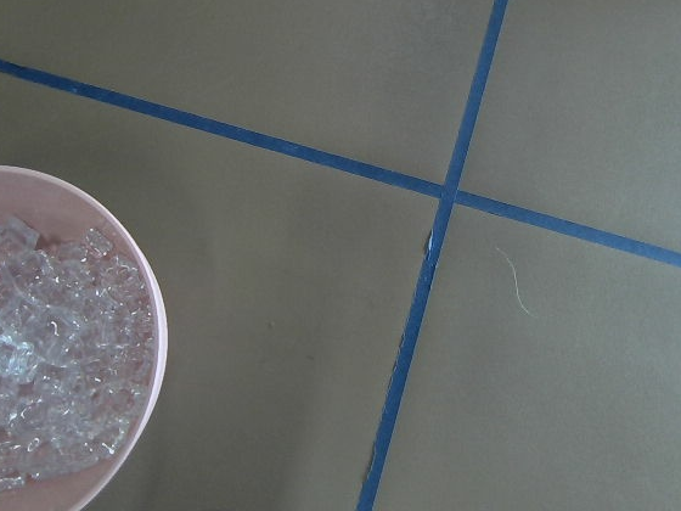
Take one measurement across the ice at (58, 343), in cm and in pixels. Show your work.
Actual size ≈ 14.0 cm
Edge pixels: (58, 243), (58, 475)
Apparent size = 475 − 243 = 232 px
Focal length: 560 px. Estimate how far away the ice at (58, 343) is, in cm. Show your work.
Distance from the camera = focal length × actual size ÷ apparent size = 560 × 14.0 ÷ 232 = 33.8 cm
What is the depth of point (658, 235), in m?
0.407
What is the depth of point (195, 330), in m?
0.388
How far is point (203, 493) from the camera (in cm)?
36.9
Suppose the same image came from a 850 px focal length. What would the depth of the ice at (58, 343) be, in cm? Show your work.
Distance from the camera = focal length × actual size ÷ apparent size = 850 × 14.0 ÷ 232 = 51.3 cm
